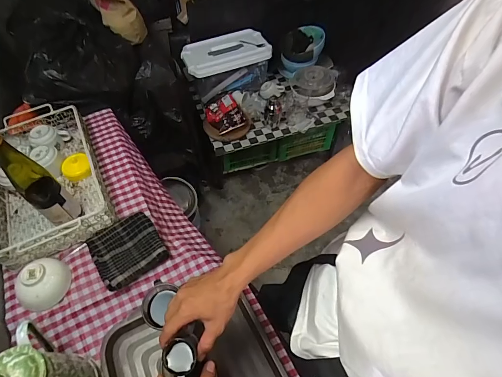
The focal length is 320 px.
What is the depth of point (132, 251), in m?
0.68
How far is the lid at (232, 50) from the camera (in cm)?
136.9
